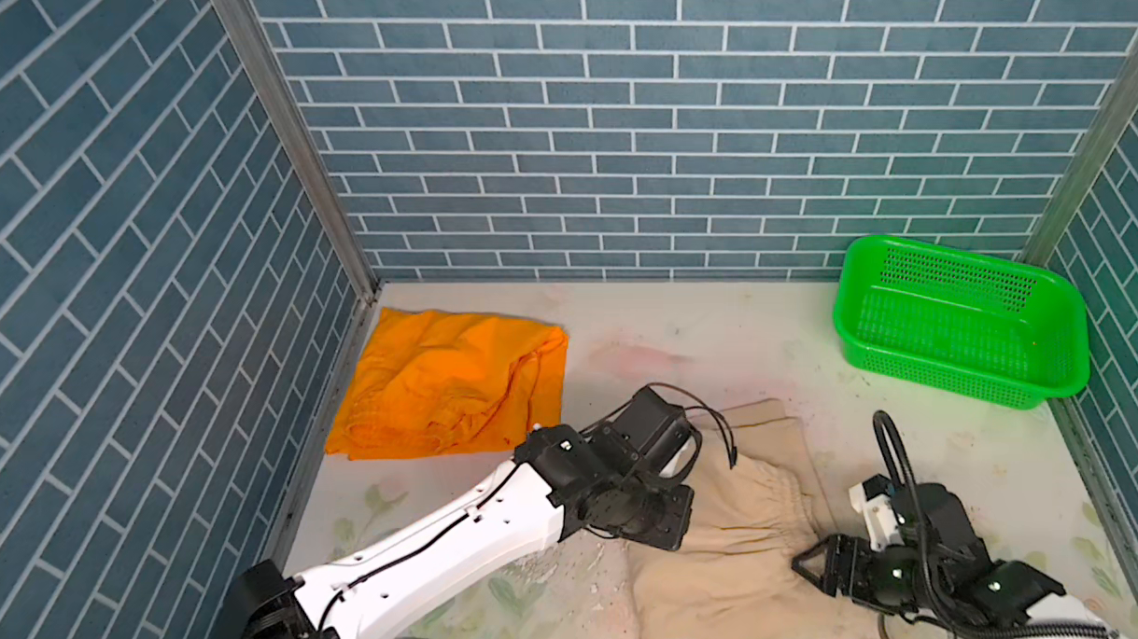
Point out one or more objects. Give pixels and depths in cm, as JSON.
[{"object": "green plastic basket", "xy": [982, 328], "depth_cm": 118.0}]
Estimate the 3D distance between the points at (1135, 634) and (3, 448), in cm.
121.1
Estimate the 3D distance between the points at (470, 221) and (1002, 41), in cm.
86.2
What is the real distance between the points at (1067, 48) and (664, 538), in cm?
86.3
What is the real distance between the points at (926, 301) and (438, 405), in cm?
84.1
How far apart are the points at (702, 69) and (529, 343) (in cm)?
49.0
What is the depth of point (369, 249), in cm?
124.2
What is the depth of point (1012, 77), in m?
0.985
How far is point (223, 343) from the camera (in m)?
0.882
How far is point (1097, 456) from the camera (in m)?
1.073
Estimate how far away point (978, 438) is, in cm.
104.7
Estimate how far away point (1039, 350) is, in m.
1.149
